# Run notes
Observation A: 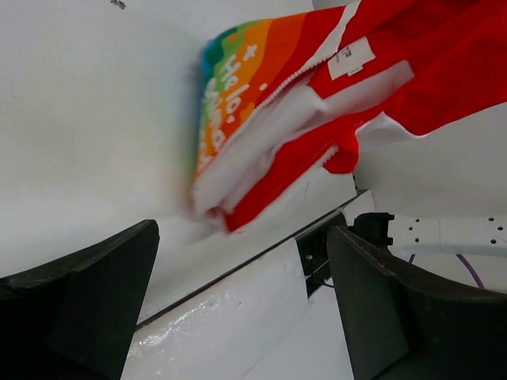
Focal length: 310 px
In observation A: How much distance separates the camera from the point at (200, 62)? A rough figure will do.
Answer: The z-distance from the camera to the point at (200, 62) is 473 mm.
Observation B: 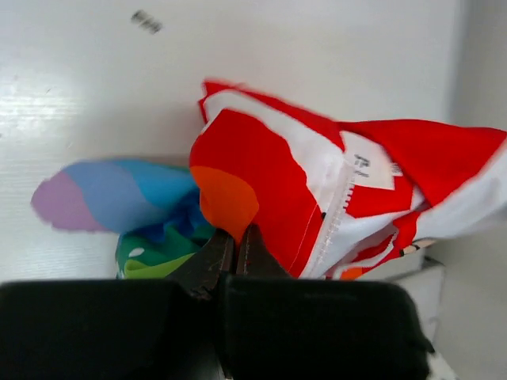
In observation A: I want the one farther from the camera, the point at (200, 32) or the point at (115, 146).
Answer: Between the point at (200, 32) and the point at (115, 146), the more distant from the lens is the point at (200, 32).
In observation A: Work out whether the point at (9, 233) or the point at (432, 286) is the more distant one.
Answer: Of the pair the point at (9, 233) and the point at (432, 286), the one farther out is the point at (9, 233).
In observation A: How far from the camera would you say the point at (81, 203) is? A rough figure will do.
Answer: The camera's distance to the point at (81, 203) comes out to 324 mm.
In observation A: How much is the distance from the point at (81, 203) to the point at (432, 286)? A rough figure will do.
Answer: The actual distance between the point at (81, 203) and the point at (432, 286) is close to 336 mm.
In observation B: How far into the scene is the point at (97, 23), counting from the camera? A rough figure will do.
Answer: The camera sees the point at (97, 23) at a depth of 311 mm.
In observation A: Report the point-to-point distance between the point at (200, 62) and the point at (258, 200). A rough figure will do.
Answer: The actual distance between the point at (200, 62) and the point at (258, 200) is close to 266 mm.
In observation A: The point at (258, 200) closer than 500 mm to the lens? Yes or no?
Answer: yes
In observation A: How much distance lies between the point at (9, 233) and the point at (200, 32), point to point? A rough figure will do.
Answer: Measured point to point, the point at (9, 233) and the point at (200, 32) are 381 mm apart.
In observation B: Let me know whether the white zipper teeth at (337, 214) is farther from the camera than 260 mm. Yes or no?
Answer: no
